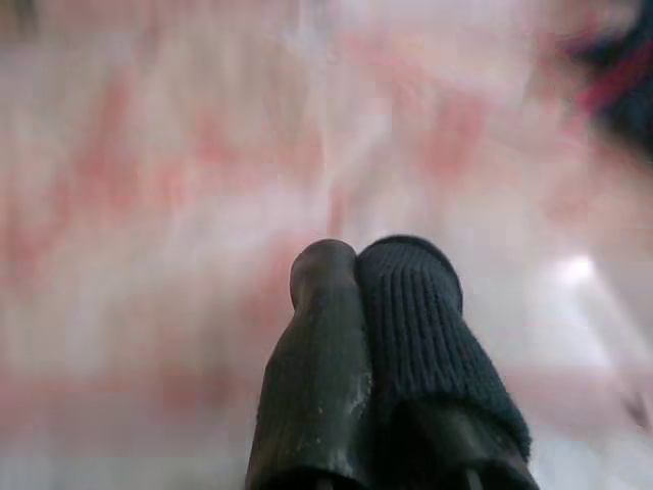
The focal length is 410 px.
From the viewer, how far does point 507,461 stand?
0.08m

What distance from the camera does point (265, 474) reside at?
86mm

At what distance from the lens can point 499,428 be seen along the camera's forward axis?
86 millimetres

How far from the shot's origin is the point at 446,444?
0.08m

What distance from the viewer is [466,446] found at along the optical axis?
0.08 m

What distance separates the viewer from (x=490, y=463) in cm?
7.9

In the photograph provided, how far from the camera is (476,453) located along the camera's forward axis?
0.08 m

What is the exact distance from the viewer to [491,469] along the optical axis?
79mm

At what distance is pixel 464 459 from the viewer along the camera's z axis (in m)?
0.08
